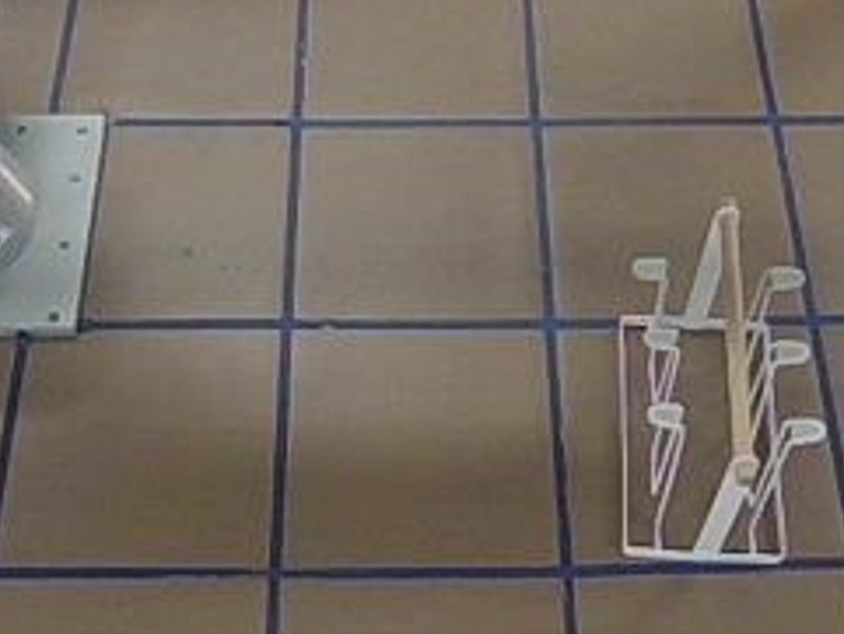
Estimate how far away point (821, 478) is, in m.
1.100
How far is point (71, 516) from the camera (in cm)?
108.8
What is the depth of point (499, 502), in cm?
109.2
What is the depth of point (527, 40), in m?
1.345
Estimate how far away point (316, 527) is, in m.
1.081
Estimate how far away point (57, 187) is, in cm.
124.1
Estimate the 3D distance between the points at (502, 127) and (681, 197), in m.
0.191
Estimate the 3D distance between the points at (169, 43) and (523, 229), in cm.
43.3
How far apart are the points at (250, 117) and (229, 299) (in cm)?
22.1
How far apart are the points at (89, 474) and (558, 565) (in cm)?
40.8
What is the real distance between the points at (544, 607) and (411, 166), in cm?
46.8
